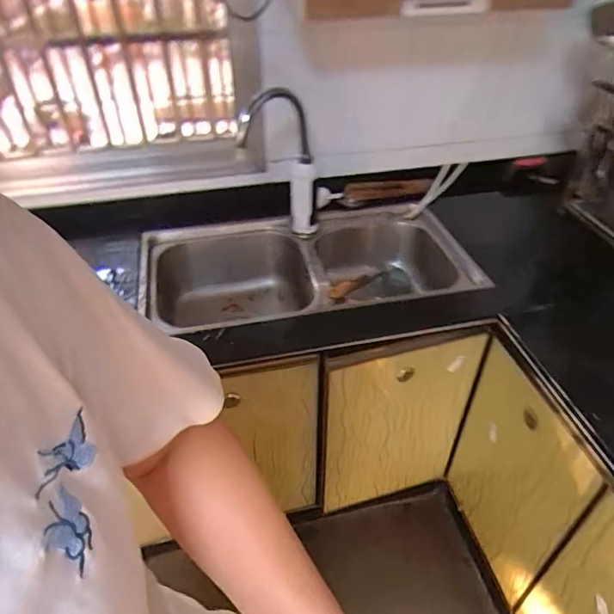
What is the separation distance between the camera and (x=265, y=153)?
1.230 meters

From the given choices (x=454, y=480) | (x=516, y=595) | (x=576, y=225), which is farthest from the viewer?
(x=454, y=480)

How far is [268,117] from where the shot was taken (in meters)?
1.127

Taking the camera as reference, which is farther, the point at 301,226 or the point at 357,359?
the point at 301,226

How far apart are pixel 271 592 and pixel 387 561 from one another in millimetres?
1227

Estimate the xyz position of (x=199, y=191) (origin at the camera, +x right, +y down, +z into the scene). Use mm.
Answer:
(-286, -306, 1309)

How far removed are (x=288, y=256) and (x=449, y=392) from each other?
20.44 inches

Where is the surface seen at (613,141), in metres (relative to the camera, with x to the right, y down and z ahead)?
(0.670, -0.362, 1.080)

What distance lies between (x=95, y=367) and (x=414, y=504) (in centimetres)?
142.7

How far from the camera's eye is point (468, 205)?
1396mm

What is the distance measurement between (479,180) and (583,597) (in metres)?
1.071

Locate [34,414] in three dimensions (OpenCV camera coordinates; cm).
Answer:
(-12.6, 5.0, 22.9)

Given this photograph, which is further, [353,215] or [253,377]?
[353,215]

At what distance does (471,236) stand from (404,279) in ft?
0.690

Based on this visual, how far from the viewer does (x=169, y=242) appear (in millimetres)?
1213

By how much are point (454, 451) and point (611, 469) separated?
59.6 centimetres

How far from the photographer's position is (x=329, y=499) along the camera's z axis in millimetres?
1260

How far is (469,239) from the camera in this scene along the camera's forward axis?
1.319m

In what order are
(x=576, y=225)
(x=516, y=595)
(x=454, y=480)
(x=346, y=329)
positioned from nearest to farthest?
(x=346, y=329), (x=516, y=595), (x=576, y=225), (x=454, y=480)

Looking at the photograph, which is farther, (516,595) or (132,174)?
(132,174)

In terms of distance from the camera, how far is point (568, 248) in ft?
4.176

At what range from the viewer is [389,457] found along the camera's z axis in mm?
1260

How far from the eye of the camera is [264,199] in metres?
1.323
